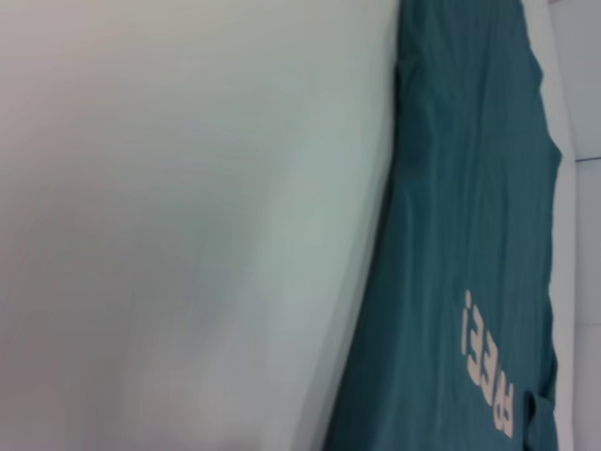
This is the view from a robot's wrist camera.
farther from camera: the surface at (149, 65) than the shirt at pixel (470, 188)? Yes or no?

no

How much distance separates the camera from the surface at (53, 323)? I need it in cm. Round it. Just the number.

12

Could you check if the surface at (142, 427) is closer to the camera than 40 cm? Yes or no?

yes

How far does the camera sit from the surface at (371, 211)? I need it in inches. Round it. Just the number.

11

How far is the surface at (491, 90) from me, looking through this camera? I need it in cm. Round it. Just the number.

53

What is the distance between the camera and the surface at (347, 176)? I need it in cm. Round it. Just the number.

26

